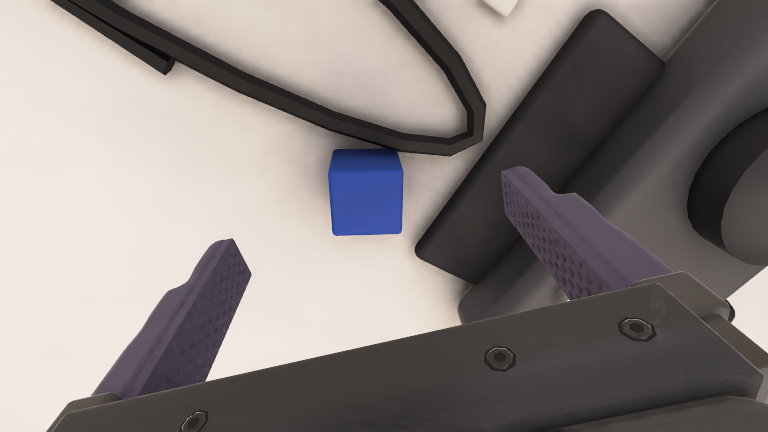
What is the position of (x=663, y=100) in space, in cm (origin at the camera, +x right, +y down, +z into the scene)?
(12.4, -5.1, 16.4)

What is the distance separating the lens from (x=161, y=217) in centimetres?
20.5

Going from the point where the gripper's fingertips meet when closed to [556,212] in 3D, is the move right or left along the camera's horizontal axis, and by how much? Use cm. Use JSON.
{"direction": "right", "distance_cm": 5.7}

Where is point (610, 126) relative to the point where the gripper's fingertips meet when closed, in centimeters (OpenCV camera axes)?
(11.9, -4.8, 3.0)

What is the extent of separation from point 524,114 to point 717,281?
0.441ft

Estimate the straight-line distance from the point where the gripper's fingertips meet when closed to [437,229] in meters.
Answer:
0.064

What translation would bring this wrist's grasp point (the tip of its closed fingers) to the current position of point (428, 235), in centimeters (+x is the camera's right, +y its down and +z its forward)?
(3.1, 0.7, 5.7)

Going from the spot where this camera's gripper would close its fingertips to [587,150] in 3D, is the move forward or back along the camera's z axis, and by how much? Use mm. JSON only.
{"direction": "forward", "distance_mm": 35}

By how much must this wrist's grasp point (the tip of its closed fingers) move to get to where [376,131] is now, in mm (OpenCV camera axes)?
(2, -45, 26)

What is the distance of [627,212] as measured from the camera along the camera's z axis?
168 millimetres

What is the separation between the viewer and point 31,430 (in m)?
0.280

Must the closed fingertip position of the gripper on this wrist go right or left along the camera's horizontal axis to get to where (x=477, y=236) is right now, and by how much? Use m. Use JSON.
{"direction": "right", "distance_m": 0.059}

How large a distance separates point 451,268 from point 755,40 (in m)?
0.162

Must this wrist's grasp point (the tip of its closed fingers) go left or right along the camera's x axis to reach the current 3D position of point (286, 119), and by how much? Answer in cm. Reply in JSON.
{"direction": "left", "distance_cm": 4.3}

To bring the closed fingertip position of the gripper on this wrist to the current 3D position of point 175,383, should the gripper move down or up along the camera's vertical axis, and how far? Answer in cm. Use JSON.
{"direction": "down", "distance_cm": 4.2}

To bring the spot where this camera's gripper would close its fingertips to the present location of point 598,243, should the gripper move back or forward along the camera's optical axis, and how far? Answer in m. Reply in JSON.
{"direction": "back", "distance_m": 0.061}

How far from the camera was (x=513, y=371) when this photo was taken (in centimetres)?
5.4

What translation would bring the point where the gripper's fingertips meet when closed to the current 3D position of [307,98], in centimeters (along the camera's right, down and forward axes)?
(-3.1, -6.1, 2.7)

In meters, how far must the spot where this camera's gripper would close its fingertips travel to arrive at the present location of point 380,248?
0.072

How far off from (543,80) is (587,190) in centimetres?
5.7
